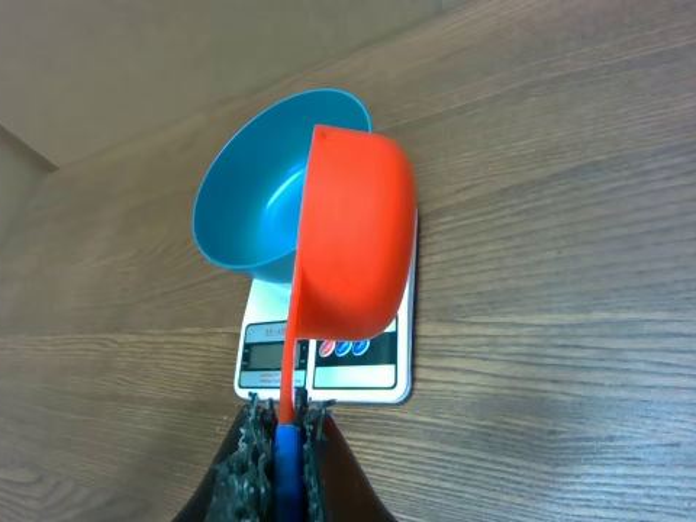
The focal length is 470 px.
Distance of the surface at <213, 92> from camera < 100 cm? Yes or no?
Yes.

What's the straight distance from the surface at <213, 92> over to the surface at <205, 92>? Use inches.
The surface at <213, 92> and the surface at <205, 92> sit about 0.6 in from each other.

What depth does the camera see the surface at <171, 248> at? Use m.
The estimated depth of the surface at <171, 248> from the camera is 0.561 m.

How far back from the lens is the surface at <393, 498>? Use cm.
The surface at <393, 498> sits 30.3 cm from the camera.

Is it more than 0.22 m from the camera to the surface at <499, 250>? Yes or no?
Yes.

